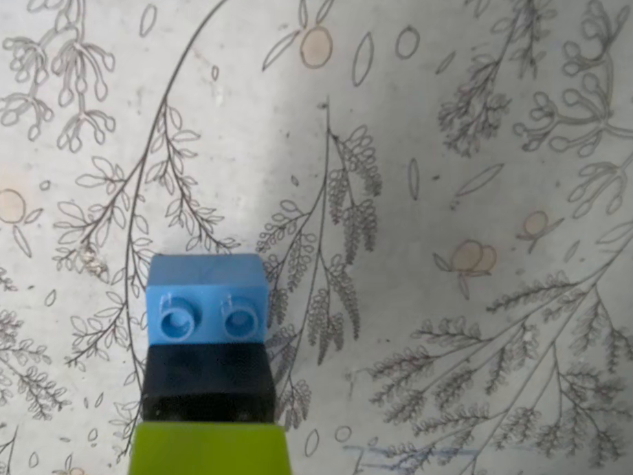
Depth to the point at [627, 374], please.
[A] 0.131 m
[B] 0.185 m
B
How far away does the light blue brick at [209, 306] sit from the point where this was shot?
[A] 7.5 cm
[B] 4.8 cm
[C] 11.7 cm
C
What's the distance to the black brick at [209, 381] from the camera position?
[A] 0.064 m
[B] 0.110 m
B
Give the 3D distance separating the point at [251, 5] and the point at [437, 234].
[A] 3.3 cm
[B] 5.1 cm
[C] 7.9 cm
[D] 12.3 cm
C
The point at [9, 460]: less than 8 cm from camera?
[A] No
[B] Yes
A
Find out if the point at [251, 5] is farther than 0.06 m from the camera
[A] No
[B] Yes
B
